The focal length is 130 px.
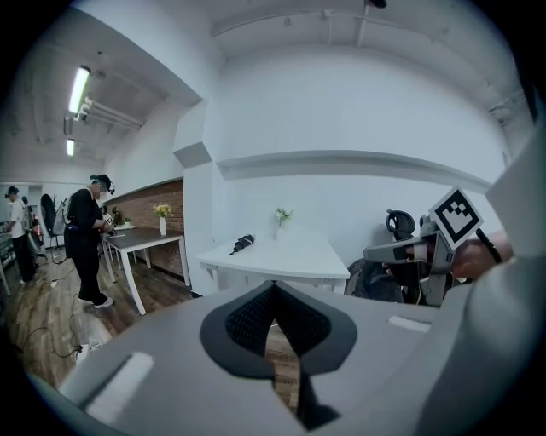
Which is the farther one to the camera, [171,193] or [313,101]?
[171,193]

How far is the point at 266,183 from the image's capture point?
1132 millimetres

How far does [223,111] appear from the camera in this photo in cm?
103.9

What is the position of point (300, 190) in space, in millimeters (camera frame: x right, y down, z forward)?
(235, -233, 1064)

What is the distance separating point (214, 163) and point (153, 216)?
5.161ft

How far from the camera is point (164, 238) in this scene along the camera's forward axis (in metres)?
1.133

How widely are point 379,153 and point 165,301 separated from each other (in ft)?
8.355

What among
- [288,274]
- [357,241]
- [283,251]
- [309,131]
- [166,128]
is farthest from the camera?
[166,128]

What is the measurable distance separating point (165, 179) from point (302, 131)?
1.654m

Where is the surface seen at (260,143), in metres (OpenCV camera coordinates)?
(-0.102, -0.613, 0.970)

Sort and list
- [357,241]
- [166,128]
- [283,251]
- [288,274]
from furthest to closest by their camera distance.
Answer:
[166,128], [357,241], [283,251], [288,274]

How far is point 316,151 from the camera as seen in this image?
0.891 metres

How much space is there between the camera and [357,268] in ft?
2.651

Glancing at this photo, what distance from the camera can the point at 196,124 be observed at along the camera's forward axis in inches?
35.99

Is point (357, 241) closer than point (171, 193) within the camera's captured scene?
Yes

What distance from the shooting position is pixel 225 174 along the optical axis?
122.1 cm

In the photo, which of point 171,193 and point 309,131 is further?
point 171,193

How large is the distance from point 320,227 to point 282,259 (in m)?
0.522

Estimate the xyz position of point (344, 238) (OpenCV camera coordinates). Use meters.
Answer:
(0.598, 0.179, 0.993)

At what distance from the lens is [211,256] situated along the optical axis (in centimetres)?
68.1

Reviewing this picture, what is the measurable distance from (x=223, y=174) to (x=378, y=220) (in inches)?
58.50

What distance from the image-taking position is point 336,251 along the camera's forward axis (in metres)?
1.012

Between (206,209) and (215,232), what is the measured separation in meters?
0.217
